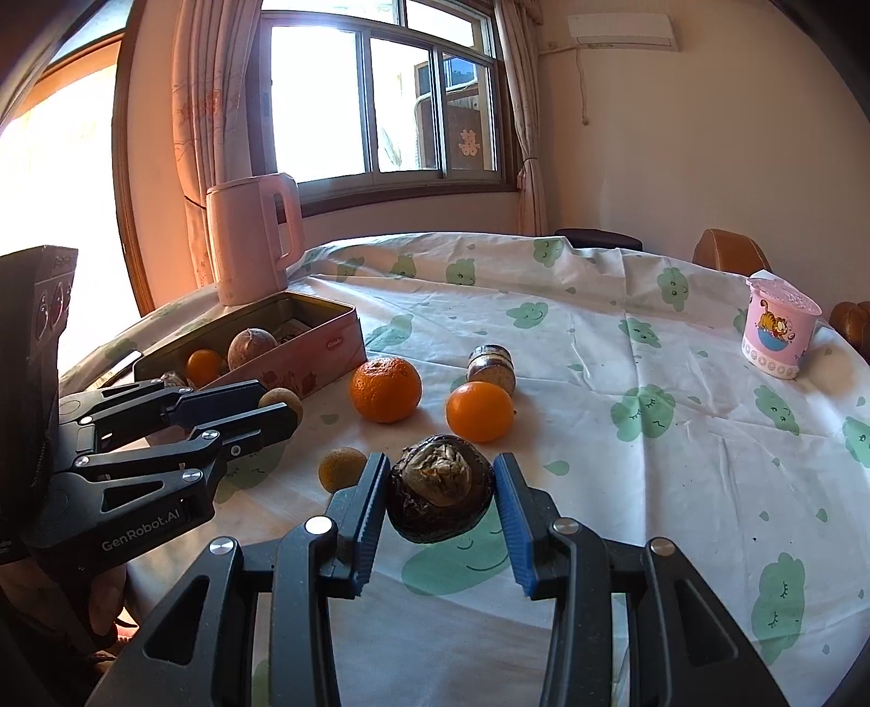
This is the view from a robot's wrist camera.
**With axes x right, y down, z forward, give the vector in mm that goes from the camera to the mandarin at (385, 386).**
-32, 7, 201

